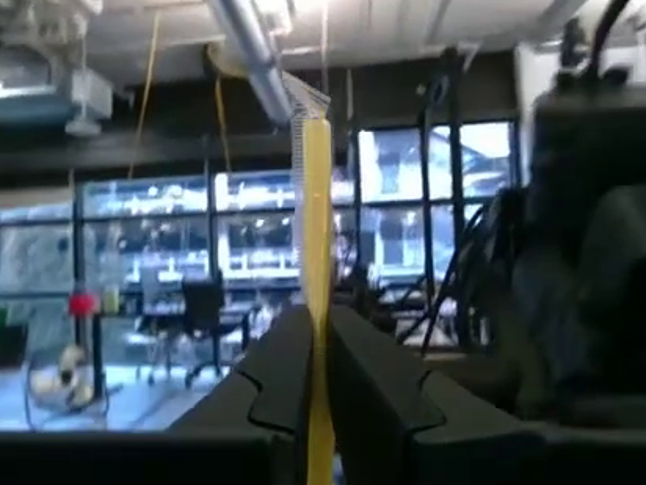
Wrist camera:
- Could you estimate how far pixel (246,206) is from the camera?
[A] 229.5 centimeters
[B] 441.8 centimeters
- [B]
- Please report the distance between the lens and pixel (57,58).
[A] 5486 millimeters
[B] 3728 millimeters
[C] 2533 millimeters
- [B]
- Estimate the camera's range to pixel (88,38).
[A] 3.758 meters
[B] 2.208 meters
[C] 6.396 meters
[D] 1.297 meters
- [A]
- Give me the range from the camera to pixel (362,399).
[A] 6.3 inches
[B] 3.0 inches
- [B]
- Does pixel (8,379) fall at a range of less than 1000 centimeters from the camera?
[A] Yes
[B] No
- [A]
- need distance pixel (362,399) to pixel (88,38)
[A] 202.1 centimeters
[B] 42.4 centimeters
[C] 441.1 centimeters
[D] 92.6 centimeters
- [C]
